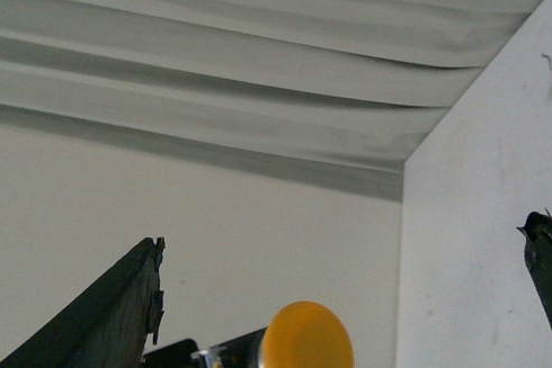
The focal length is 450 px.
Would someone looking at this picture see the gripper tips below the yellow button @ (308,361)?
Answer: no
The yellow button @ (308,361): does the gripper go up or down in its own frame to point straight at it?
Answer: down
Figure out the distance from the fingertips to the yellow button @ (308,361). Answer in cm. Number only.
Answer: 9.3
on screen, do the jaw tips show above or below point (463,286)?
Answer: above
